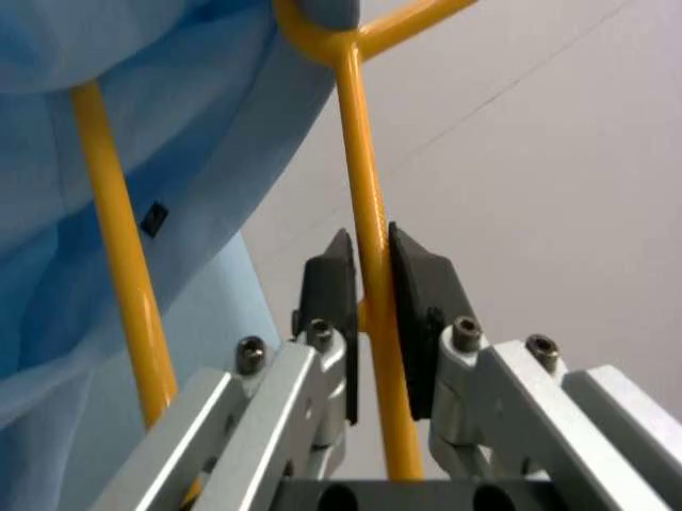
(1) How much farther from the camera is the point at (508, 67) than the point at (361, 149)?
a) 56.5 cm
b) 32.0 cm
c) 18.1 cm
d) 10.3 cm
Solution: a)
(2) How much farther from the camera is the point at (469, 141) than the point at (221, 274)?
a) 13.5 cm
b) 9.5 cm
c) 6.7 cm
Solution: a)
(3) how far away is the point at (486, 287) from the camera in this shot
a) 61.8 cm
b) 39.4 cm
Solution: a)
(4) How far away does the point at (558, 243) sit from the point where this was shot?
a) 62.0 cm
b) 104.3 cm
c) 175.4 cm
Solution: a)
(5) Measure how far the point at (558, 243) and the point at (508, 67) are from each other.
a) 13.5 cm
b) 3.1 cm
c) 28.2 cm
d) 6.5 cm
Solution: c)
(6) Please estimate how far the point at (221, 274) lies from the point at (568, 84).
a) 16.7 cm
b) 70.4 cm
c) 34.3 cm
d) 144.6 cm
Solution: b)
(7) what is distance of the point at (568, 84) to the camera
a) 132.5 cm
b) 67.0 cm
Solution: b)
